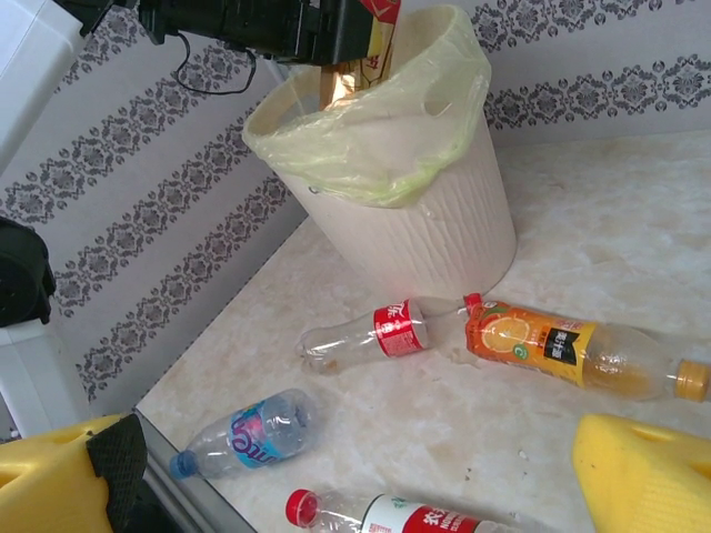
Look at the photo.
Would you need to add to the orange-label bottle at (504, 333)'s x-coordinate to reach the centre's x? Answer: No.
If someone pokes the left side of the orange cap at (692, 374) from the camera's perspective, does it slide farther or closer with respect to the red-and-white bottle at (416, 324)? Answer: Farther.
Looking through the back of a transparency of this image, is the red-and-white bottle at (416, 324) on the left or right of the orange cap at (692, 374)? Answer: Right.
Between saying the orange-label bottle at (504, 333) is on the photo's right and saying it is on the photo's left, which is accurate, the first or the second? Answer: The first.
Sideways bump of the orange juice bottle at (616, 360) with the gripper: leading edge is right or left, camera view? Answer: Right.
